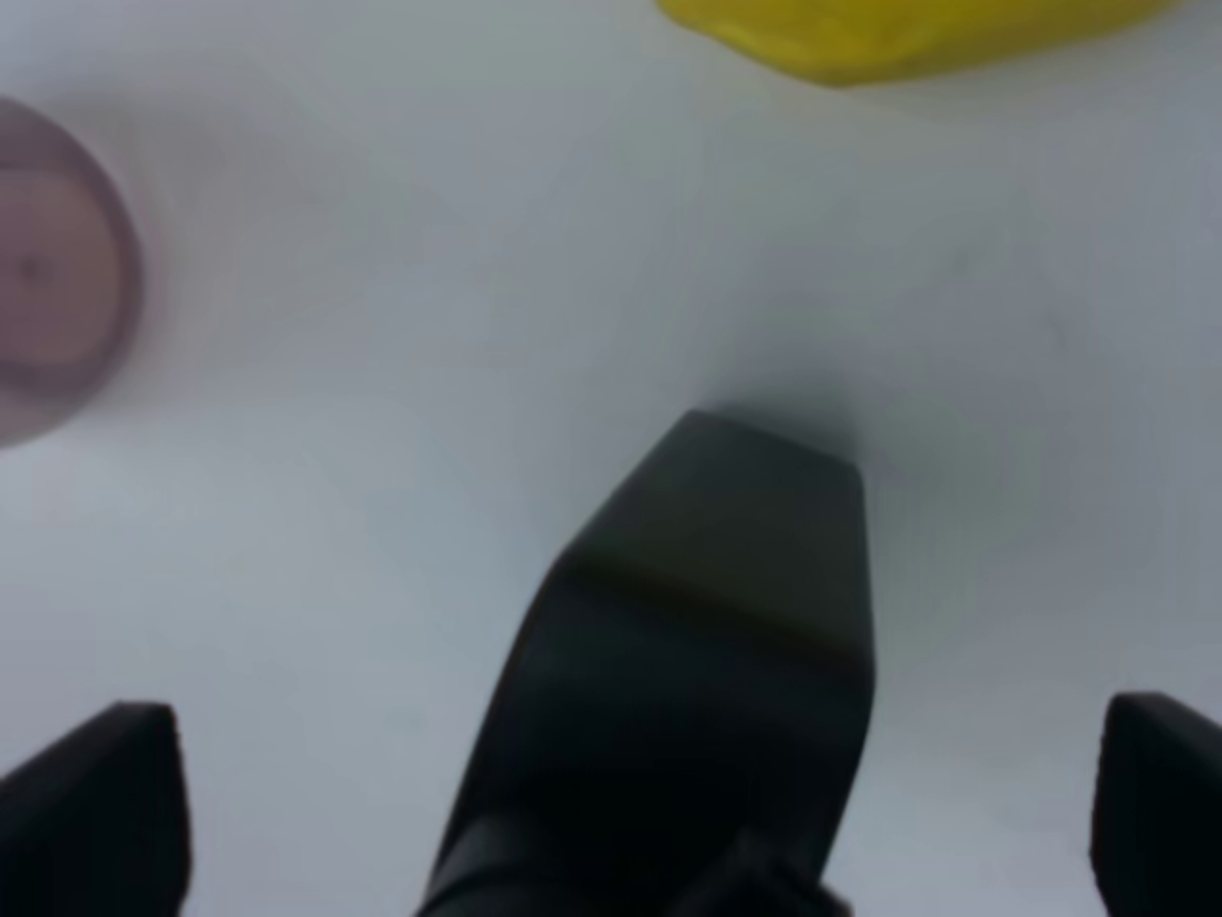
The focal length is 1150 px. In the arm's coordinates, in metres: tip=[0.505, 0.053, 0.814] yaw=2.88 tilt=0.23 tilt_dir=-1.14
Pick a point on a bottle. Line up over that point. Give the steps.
Bottle: pixel (688, 650)
Where the gripper would land: (653, 763)
Gap right in the picture ≈ 0.004 m
Gap up in the picture ≈ 0.015 m
Picture right, in the arm's axes = (cos(yaw), sin(yaw)) = (cos(2.88), sin(2.88)) = (-0.966, 0.259)
Picture up, in the arm's axes = (-sin(yaw), cos(yaw)) = (-0.259, -0.966)
Move = gap right × picture right + gap up × picture up = 0.004 × (-0.966, 0.259) + 0.015 × (-0.259, -0.966) = (-0.008, -0.013) m
Target = tip + move = (0.505, 0.053) + (-0.008, -0.013) = (0.497, 0.040) m
Length of the move = √((-0.008)² + (-0.013)²) = 0.015 m
Lined up already (within 0.02 m)? 0.015 < 0.02, so yes
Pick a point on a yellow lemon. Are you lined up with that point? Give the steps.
Yellow lemon: pixel (898, 29)
Where the gripper would land: (653, 763)
Gap right in the picture ≈ 0.025 m
Gap up in the picture ≈ 0.077 m
Picture right, in the arm's axes = (cos(yaw), sin(yaw)) = (cos(2.88), sin(2.88)) = (-0.966, 0.259)
Picture up, in the arm's axes = (-sin(yaw), cos(yaw)) = (-0.259, -0.966)
Move = gap right × picture right + gap up × picture up = 0.025 × (-0.966, 0.259) + 0.077 × (-0.259, -0.966) = (-0.044, -0.068) m
Target = tip + move = (0.505, 0.053) + (-0.044, -0.068) = (0.461, -0.015) m
Length of the move = √((-0.044)² + (-0.068)²) = 0.081 m
Lined up (within 0.02 m)? 0.081 ≥ 0.02, so no
